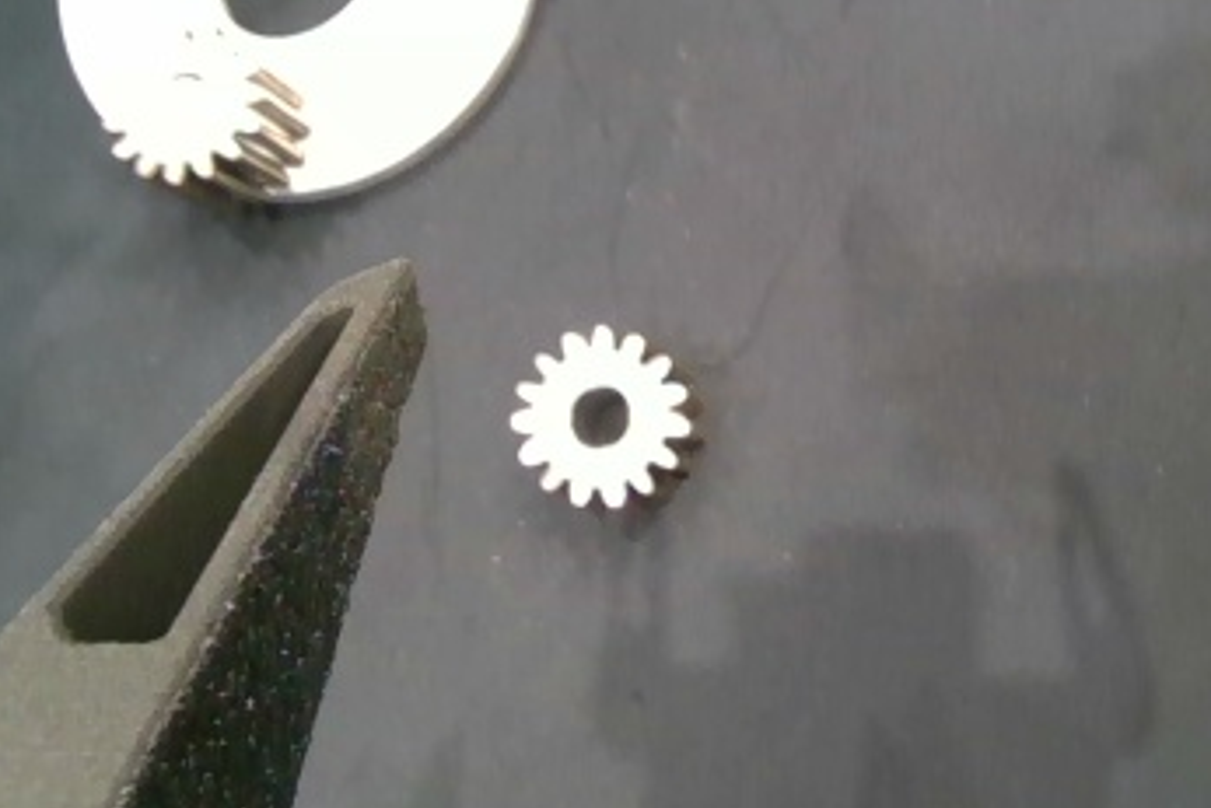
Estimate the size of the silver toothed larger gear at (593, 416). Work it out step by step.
True size ≈ 4.1 cm
Edge pixels: (512, 416), (687, 416)
Size in pixels = 687 - 512 = 175 px
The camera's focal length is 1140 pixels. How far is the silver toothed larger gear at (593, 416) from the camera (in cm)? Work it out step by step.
Distance from the camera = focal length · true size / size in pixels = 1140 · 4.1 / 175 = 26.7 cm
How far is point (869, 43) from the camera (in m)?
0.297
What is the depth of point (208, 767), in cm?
7.8
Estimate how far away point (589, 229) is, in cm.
29.8
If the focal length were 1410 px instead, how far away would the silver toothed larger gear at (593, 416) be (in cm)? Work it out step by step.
Distance from the camera = focal length · true size / size in pixels = 1410 · 4.1 / 175 = 33.0 cm
